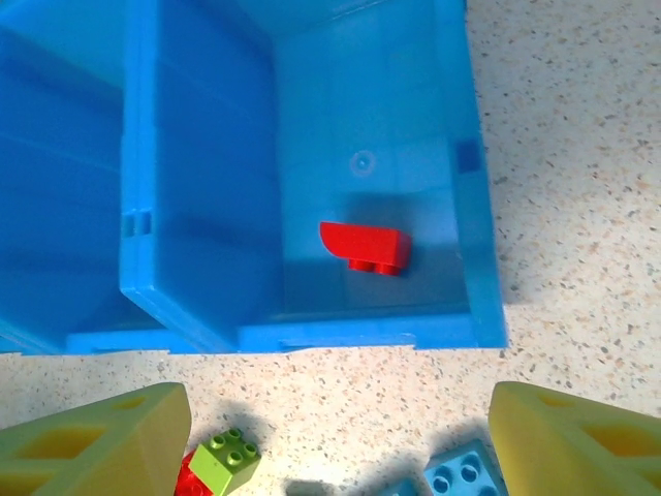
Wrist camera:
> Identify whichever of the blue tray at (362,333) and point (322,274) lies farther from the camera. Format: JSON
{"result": "point (322,274)"}
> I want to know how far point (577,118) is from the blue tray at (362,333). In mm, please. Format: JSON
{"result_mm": 164}
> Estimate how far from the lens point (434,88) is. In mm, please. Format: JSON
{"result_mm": 250}
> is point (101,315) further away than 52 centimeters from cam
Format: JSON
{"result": false}
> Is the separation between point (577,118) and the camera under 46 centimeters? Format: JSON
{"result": true}
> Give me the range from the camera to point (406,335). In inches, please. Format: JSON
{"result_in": 7.4}
